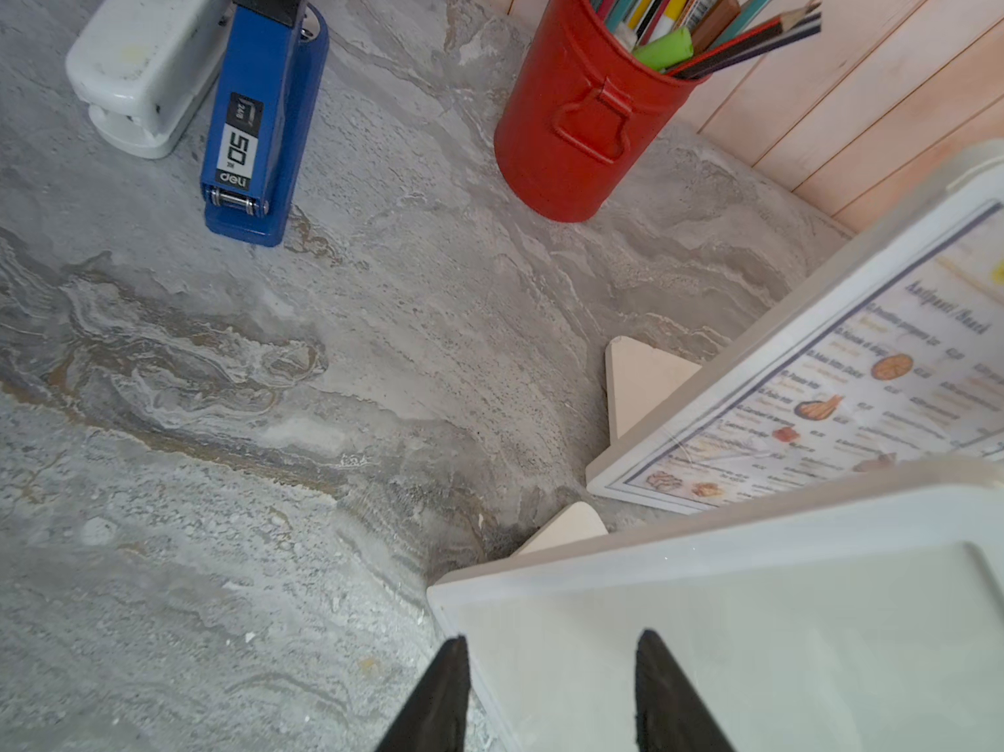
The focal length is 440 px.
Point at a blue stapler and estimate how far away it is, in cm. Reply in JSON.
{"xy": [276, 47], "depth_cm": 20.3}
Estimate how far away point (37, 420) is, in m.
0.175
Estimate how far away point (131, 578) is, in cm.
17.6
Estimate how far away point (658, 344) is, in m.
0.329
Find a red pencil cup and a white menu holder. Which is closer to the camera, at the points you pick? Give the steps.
Red pencil cup: pixel (591, 107), depth ≈ 23.3 cm
White menu holder: pixel (879, 620), depth ≈ 9.3 cm
Compare the depths: 9.3 < 23.3
Closer to the camera: white menu holder
